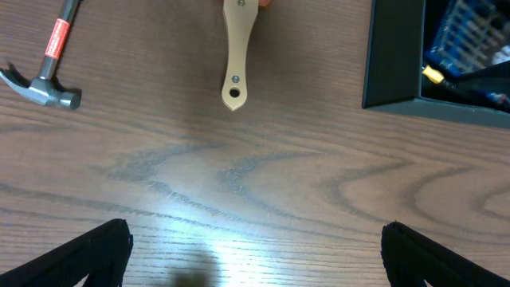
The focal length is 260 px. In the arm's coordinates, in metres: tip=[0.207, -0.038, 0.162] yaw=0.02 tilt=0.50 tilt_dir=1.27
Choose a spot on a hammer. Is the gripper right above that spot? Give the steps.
Hammer: at (41, 92)
Where the gripper would land: (226, 179)
Offset right in the picture: about -0.165 m
Offset up in the picture: about 0.079 m
Picture right, in the arm's axes = (cos(yaw), sin(yaw)) = (cos(0.02), sin(0.02)) = (1.000, 0.020)
Picture up, in the arm's axes = (-sin(yaw), cos(yaw)) = (-0.020, 1.000)
Move = offset right * picture right + offset up * picture up = -0.165 * (1.000, 0.020) + 0.079 * (-0.020, 1.000) = (-0.167, 0.076) m
Goal = tip + move = (0.207, -0.038) + (-0.167, 0.076) = (0.040, 0.038) m
Distance to move = sqrt((-0.167)^2 + 0.076^2) = 0.183 m
Lined up (within 0.02 m)? 0.183 >= 0.02, so no
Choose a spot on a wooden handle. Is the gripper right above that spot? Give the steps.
Wooden handle: at (234, 88)
Where the gripper would land: (226, 179)
Offset right in the picture: about 0.005 m
Offset up in the picture: about 0.090 m
Picture right, in the arm's axes = (cos(yaw), sin(yaw)) = (cos(0.02), sin(0.02)) = (1.000, 0.020)
Picture up, in the arm's axes = (-sin(yaw), cos(yaw)) = (-0.020, 1.000)
Move = offset right * picture right + offset up * picture up = 0.005 * (1.000, 0.020) + 0.090 * (-0.020, 1.000) = (0.003, 0.090) m
Goal = tip + move = (0.207, -0.038) + (0.003, 0.090) = (0.210, 0.052) m
Distance to move = sqrt(0.003^2 + 0.090^2) = 0.090 m
Lined up (within 0.02 m)? 0.090 >= 0.02, so no
